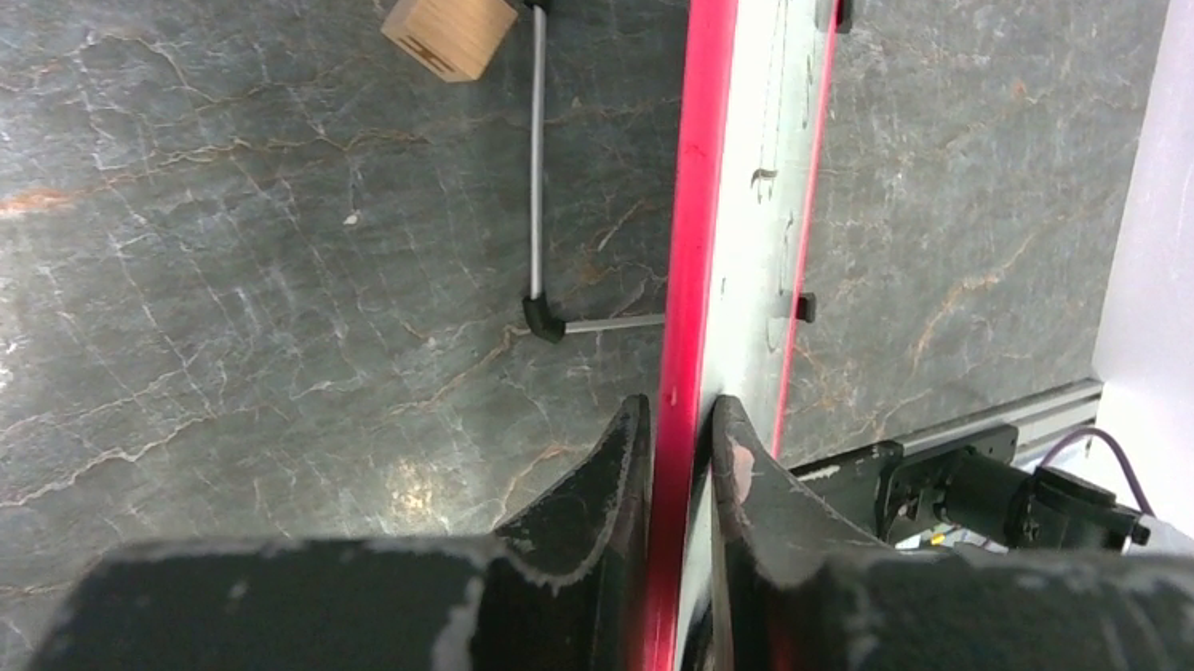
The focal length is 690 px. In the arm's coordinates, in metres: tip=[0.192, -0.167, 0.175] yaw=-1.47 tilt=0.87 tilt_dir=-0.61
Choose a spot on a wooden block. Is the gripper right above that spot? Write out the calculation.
Wooden block: at (449, 19)
Where the gripper would land: (426, 285)
Error right in the image ≈ 0.008 m
Error up in the image ≈ 0.097 m
Image right, in the arm's axes = (cos(yaw), sin(yaw)) = (cos(-1.47), sin(-1.47)) = (0.101, -0.995)
Image up, in the arm's axes = (-sin(yaw), cos(yaw)) = (0.995, 0.101)
Move = error right × image right + error up × image up = 0.008 × (0.101, -0.995) + 0.097 × (0.995, 0.101) = (0.097, 0.002) m
Goal = tip + move = (0.192, -0.167) + (0.097, 0.002) = (0.289, -0.165) m
Length of the move = √(0.097² + 0.002²) = 0.097 m
Lined up (within 0.02 m)? 0.097 ≥ 0.02, so no
